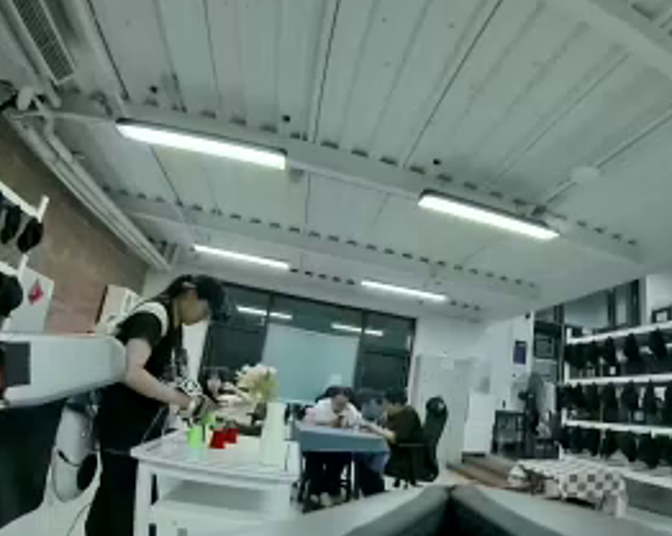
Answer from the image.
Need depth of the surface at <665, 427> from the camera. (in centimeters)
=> Roughly 210.4 centimeters.
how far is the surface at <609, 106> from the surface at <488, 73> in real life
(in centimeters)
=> Roughly 78.3 centimeters.
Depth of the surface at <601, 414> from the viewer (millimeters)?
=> Roughly 2824 millimeters.
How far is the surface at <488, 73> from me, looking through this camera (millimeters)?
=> Roughly 2020 millimeters.
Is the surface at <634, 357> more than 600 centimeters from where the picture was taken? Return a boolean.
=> False
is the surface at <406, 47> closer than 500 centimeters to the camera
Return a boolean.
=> True
